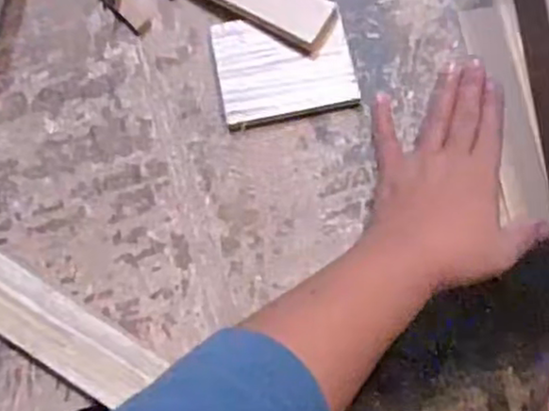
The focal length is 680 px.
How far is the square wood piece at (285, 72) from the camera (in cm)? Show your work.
Edge pixels: (216, 77), (350, 50)
Actual size ≈ 9.8 cm
Size in pixels = √((350 − 216)² + (77 − 50)²) = 137 px
Depth = focal length × actual size / size in pixels = 680 × 9.8 / 137 = 48.6 cm
